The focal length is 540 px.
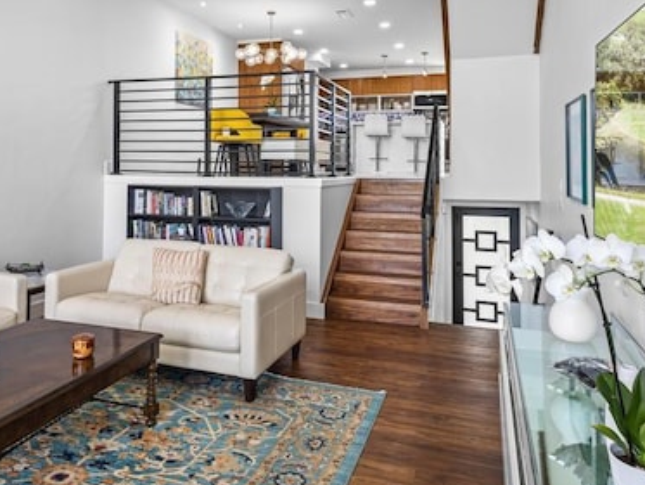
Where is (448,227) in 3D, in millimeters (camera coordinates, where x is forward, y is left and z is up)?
(7056, -1607, 199)

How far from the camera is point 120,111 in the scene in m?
6.05

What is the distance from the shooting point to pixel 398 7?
7453 millimetres

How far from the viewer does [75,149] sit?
5.45m

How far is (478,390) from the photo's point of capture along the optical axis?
147 inches

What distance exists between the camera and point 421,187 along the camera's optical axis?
7075 millimetres

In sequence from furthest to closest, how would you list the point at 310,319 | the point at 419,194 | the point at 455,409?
the point at 419,194, the point at 310,319, the point at 455,409

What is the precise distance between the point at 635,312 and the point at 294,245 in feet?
11.8

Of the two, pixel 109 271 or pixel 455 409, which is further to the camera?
pixel 109 271

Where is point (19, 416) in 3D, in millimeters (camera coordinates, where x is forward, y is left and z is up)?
(2068, 1180, -675)

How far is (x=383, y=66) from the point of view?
39.9 ft

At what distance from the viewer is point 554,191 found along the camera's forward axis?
447 centimetres

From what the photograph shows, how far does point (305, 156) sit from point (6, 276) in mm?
5079

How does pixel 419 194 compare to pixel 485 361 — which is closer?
pixel 485 361

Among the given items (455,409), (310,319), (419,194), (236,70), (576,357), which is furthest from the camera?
(236,70)

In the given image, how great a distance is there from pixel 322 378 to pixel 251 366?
70cm

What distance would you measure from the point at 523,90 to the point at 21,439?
5360 millimetres

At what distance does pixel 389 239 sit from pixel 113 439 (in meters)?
4.03

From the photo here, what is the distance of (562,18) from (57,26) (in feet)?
14.9

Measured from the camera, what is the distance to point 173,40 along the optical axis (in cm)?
729

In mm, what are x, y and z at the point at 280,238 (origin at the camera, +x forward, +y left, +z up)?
(5543, 438, 50)

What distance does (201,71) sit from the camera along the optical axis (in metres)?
8.20

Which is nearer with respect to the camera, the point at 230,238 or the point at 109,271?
the point at 109,271
